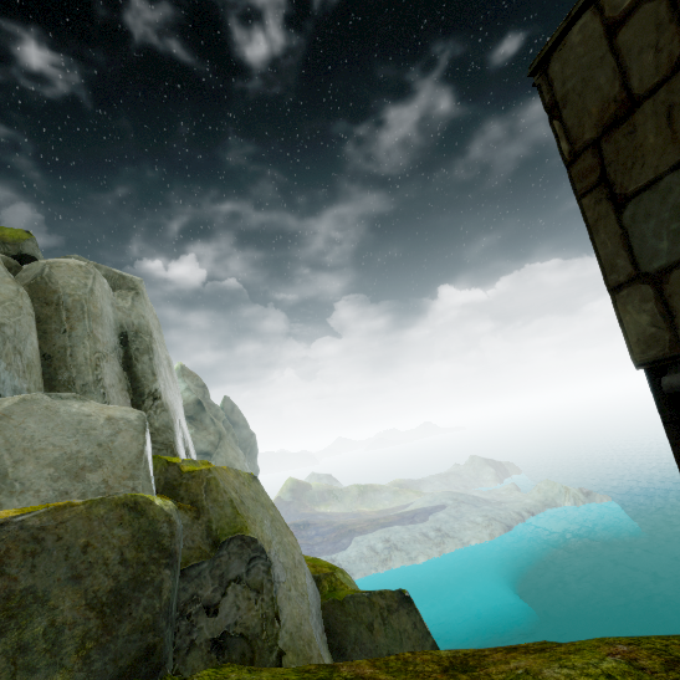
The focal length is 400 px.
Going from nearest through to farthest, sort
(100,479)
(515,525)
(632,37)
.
1. (632,37)
2. (100,479)
3. (515,525)

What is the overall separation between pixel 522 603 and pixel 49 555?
161 ft

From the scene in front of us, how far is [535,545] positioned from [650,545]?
1499cm

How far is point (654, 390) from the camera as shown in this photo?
202 centimetres

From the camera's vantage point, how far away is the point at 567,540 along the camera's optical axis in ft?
184

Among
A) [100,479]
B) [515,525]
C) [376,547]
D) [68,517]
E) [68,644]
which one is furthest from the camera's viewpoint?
[515,525]

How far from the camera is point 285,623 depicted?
9581mm

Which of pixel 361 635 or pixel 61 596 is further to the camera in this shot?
pixel 361 635

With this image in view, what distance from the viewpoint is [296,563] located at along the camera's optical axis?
1170cm

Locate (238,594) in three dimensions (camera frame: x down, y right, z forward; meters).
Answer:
(6.16, -2.44, 9.47)

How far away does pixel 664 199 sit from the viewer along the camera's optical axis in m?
1.83

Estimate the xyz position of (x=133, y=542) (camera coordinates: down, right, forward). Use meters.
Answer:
(1.32, -1.33, 2.58)

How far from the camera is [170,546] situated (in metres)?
2.73

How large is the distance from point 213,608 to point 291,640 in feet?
6.78

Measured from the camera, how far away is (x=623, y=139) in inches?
78.4

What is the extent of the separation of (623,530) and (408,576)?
32836 millimetres

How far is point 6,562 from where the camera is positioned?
2091 millimetres

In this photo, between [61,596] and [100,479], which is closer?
[61,596]

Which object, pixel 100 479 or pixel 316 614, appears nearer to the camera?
pixel 100 479

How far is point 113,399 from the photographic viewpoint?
1228 centimetres

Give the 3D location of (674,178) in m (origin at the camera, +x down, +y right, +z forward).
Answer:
(-0.73, 1.53, 1.78)

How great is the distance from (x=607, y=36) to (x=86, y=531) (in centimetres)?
397

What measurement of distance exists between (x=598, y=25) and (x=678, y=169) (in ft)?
3.03
